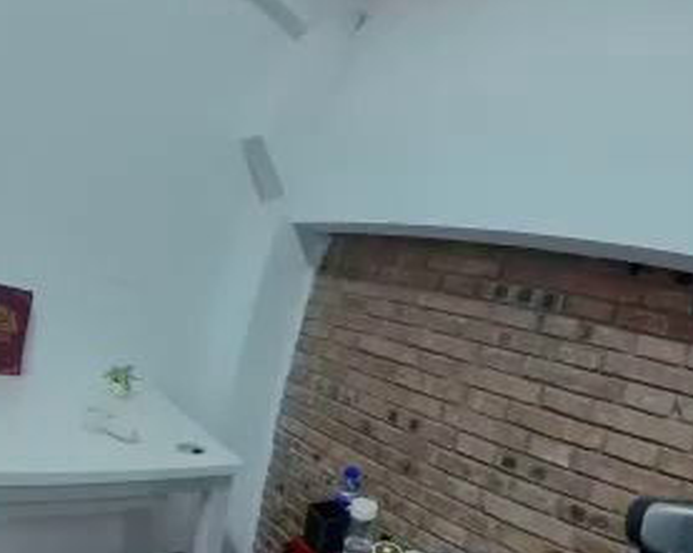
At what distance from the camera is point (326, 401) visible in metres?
1.181

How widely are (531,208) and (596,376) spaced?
0.399 m

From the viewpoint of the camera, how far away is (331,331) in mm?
1263

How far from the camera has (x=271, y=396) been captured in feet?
4.352

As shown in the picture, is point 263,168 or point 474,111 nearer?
point 474,111

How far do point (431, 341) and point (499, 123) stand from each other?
59.4cm

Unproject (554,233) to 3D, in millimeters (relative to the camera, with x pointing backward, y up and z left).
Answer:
(-713, 105, -418)

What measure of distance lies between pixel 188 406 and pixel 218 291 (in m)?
0.408

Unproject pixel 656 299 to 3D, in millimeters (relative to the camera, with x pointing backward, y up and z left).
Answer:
(-638, -16, -652)

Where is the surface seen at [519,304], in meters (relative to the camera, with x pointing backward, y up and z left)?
(-0.855, -0.055, -0.415)

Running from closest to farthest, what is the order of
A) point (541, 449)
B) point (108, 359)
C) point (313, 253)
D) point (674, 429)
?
point (674, 429), point (541, 449), point (108, 359), point (313, 253)

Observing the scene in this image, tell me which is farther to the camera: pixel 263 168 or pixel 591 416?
pixel 263 168

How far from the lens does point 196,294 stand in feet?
4.229

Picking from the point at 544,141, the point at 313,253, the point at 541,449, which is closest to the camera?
the point at 541,449

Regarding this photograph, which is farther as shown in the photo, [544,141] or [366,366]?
[366,366]

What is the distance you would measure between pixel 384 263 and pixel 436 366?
1.271 ft

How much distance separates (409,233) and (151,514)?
127.5cm

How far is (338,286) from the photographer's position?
130.8cm

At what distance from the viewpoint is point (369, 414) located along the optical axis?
105.1 centimetres

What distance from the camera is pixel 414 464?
2.949 ft

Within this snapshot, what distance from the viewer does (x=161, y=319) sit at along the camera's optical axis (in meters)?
1.213

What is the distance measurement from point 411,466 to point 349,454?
227 mm

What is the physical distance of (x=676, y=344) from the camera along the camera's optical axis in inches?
22.79
